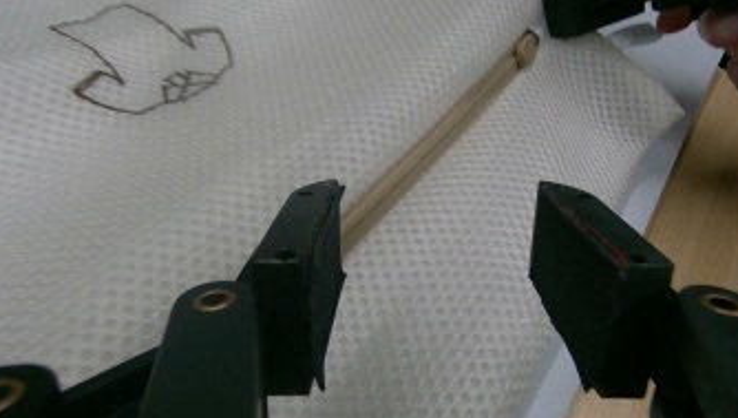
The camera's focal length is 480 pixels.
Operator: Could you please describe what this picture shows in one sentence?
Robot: Two dark gripper jaws are held open over a pale mesh material that has a beige strip running diagonally across it and a dark outline design at the upper left.
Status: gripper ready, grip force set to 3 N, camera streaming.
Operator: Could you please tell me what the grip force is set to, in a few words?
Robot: Set to 3 N
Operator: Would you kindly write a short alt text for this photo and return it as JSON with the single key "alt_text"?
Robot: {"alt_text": "Dark gripper jaws above pale mesh fabric with a beige strip and a dark outline design"}
Operator: What's the depth to the fabric at column 440, row 204? [inches]
Robot: About 7.0 inches.
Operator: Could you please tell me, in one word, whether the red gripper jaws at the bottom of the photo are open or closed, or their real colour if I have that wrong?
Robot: Black
Operator: Check which of the point at column 82, row 290 and the point at column 102, row 414 is farther from the camera.
Robot: The point at column 82, row 290.
Operator: So how far away from us is the zipper at column 443, row 138 in this picture? [inches]
Robot: About 7.6 inches.
